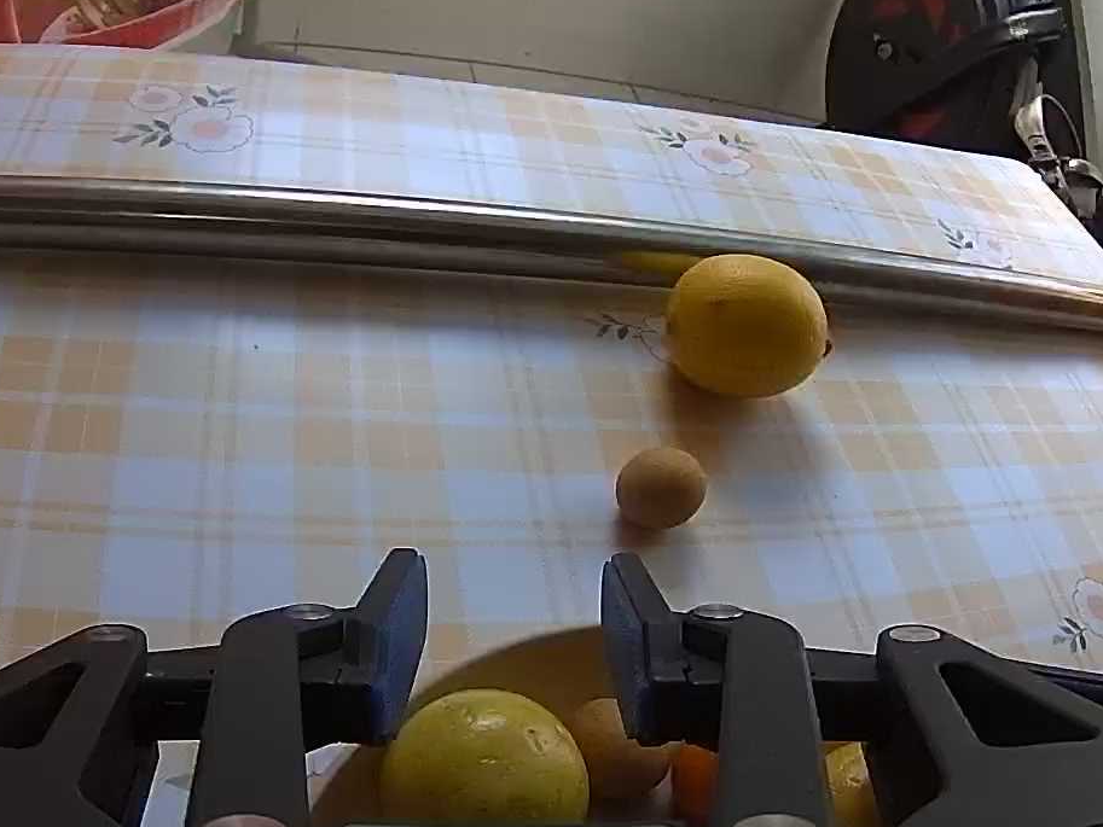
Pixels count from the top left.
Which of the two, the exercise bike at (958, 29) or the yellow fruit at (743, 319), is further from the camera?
The exercise bike.
